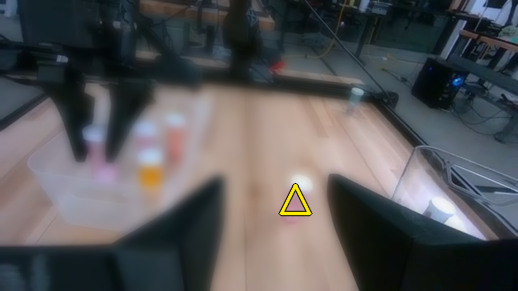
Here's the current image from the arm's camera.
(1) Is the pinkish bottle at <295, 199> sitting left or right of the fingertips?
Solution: Right
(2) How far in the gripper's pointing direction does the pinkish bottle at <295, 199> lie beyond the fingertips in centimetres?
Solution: 17 cm
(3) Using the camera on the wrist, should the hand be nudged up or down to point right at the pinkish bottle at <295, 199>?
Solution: Down
